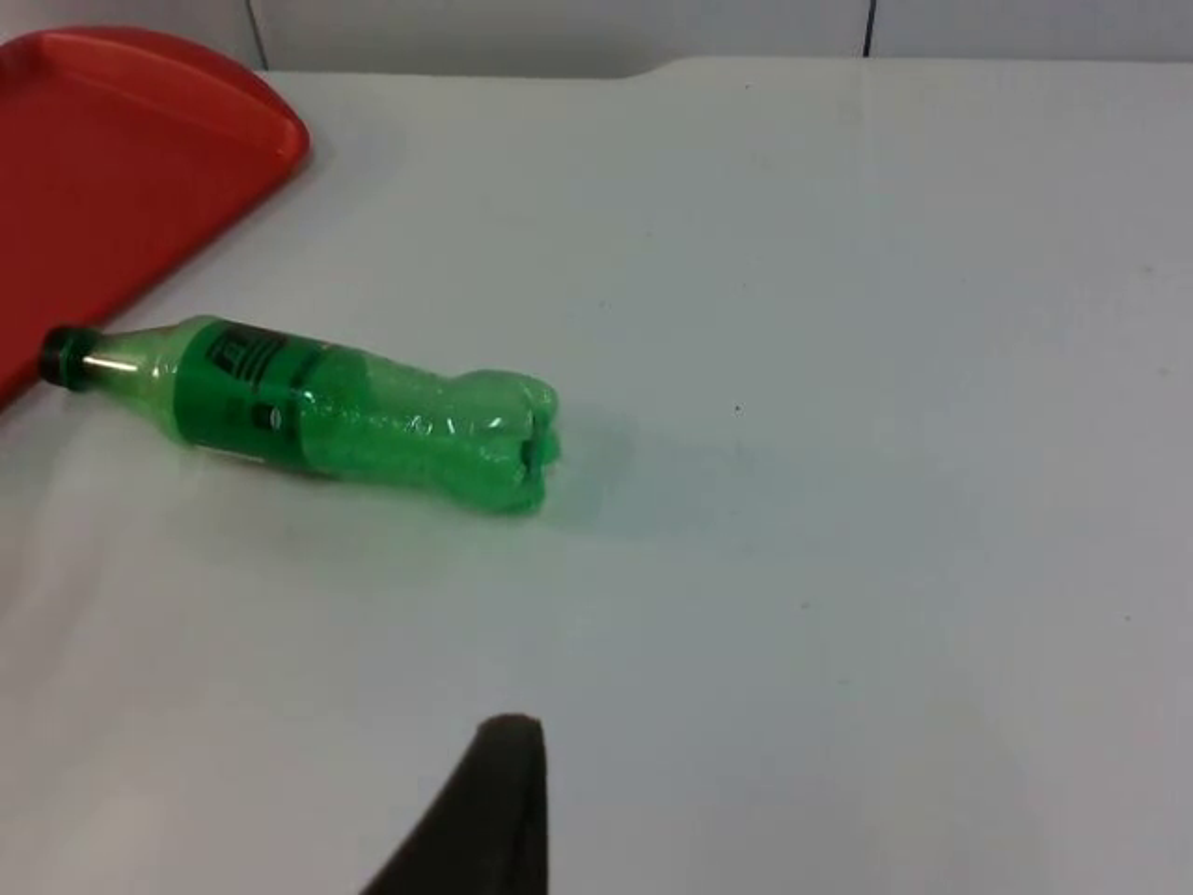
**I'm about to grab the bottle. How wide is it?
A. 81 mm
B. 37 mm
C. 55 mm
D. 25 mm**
C

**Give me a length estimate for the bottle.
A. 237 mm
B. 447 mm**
A

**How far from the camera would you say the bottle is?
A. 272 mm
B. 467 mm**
B

